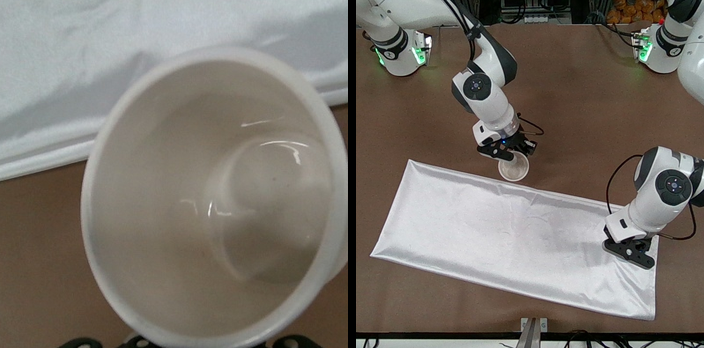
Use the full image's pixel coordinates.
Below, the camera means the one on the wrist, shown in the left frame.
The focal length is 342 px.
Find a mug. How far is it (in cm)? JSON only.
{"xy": [218, 198], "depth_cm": 19.1}
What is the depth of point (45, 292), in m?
0.31
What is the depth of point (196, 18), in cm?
22.5
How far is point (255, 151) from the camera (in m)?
0.18
